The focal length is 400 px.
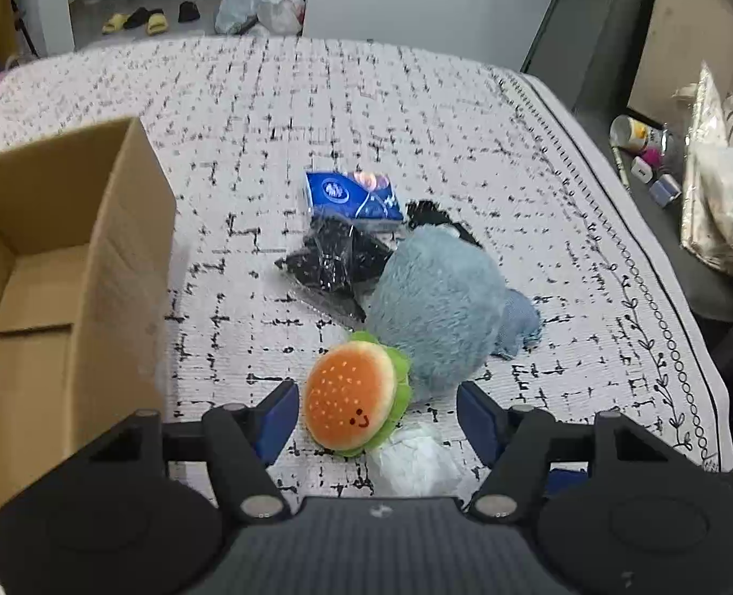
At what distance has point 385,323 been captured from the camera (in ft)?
0.682

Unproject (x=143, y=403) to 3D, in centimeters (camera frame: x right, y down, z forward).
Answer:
(-10.0, 4.8, 15.5)

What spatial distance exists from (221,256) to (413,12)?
1413 mm

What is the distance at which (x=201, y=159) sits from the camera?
320 mm

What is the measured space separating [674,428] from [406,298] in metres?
0.254

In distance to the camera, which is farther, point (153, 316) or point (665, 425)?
point (665, 425)

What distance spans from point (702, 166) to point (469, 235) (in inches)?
18.35

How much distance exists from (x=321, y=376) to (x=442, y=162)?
270 millimetres

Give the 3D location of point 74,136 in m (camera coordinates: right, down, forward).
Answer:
(-0.167, -0.091, 0.168)

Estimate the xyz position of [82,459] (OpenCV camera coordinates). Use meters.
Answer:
(-0.060, 0.034, 0.063)

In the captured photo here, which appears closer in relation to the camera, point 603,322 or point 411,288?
point 411,288

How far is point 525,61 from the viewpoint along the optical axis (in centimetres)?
136.4

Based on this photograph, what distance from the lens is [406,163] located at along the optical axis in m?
0.367

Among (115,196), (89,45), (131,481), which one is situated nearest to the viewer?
(131,481)

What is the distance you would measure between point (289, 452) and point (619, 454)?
0.535 ft

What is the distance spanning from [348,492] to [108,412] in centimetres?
12.8

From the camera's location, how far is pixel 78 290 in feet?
0.704

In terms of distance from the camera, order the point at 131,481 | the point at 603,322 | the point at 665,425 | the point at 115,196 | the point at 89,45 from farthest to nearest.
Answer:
the point at 89,45, the point at 603,322, the point at 665,425, the point at 115,196, the point at 131,481

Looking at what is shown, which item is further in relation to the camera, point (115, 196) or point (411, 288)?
point (411, 288)

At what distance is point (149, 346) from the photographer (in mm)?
173

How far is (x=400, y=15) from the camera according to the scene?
3.975 feet

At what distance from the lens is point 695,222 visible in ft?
1.384

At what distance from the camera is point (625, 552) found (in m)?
0.041
